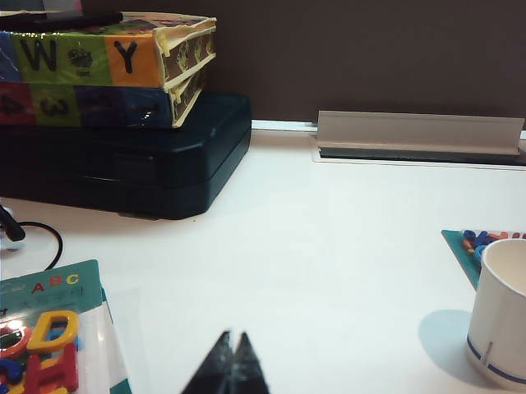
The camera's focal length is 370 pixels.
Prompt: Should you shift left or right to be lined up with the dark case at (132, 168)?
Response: left

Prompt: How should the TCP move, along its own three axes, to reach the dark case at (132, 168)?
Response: left 14.5 cm, then down 9.1 cm, then forward 30.9 cm

